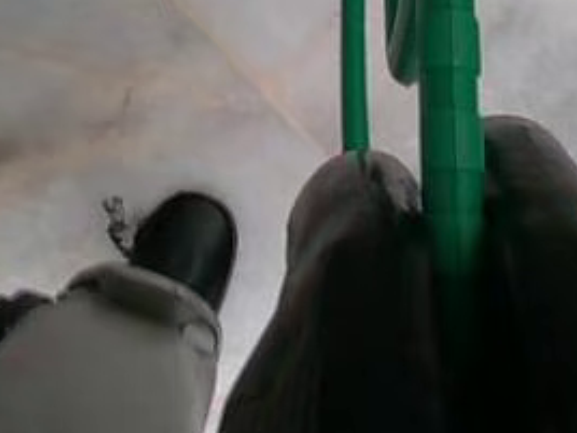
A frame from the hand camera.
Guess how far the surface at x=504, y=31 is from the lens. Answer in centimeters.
Approximately 61.2 centimeters.
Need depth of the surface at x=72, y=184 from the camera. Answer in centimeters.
Maybe 61.7 centimeters.
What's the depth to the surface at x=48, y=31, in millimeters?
Depth: 602 millimeters.
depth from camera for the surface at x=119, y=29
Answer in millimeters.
Roughly 604 millimeters from the viewpoint.
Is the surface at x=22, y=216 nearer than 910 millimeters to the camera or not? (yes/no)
yes
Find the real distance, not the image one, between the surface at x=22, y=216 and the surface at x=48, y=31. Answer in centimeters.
It comes to 13.1 centimeters.
